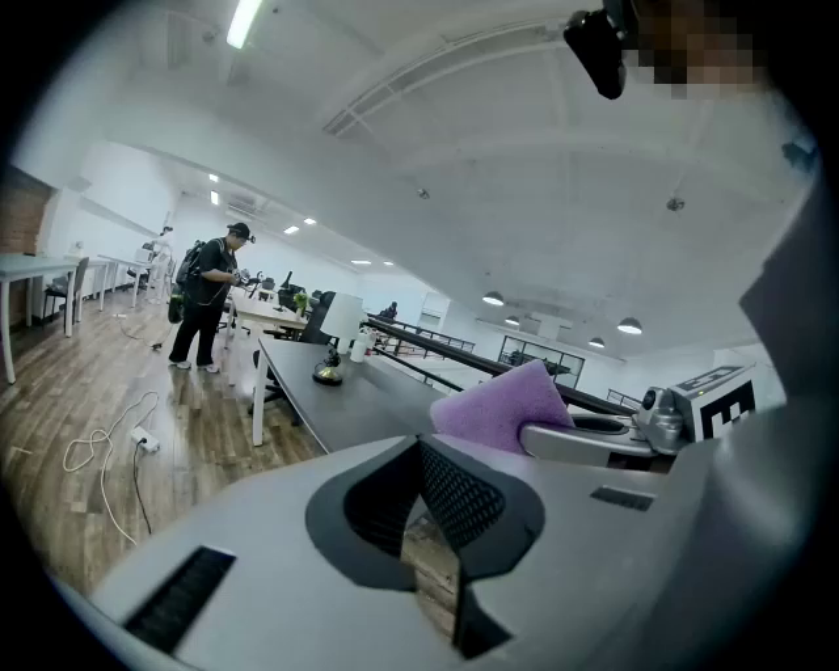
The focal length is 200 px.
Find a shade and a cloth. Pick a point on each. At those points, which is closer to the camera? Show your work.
Shade: at (342, 320), depth ≈ 72.8 cm
Cloth: at (488, 413), depth ≈ 16.3 cm
Comparison: 16.3 < 72.8
Answer: cloth
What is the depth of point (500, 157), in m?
2.026
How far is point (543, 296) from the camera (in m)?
5.173
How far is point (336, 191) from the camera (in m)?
2.445
